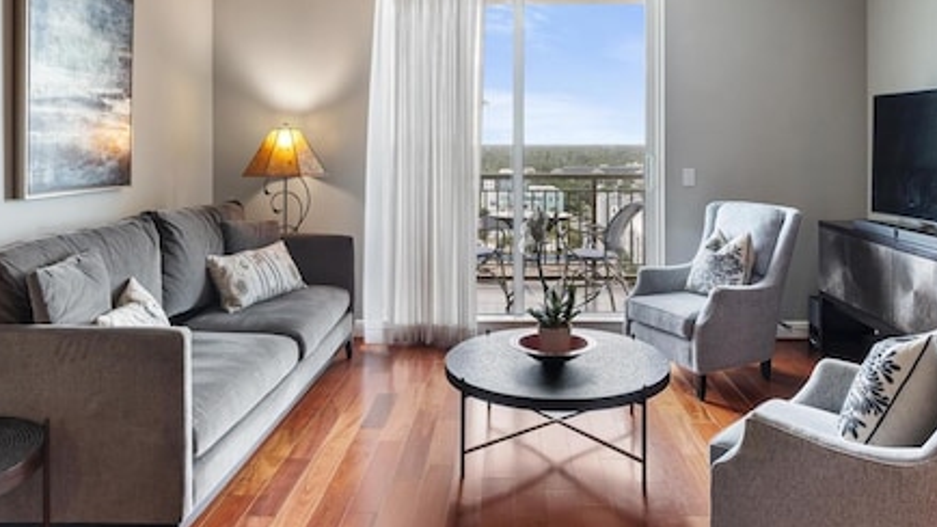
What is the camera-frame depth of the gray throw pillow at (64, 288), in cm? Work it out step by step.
Edge pixels: (28, 289), (113, 289)
Actual span across the line of sight ≈ 29.3 cm
Apparent span = 113 - 28 = 85 px
Focal length ≈ 690 px
Distance from the camera = focal length · actual span / apparent span = 690 · 29.3 / 85 = 237.8 cm
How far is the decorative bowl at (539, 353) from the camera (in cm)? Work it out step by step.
Edge pixels: (511, 341), (594, 345)
Actual span across the line of sight ≈ 34.1 cm
Apparent span = √((594 - 511)² + (345 - 341)²) = 83 px
Distance from the camera = focal length · actual span / apparent span = 690 · 34.1 / 83 = 283.5 cm
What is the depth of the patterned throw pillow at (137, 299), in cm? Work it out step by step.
Edge pixels: (95, 322), (170, 322)
Actual span across the line of sight ≈ 28.5 cm
Apparent span = 170 - 95 = 75 px
Distance from the camera = focal length · actual span / apparent span = 690 · 28.5 / 75 = 262.2 cm
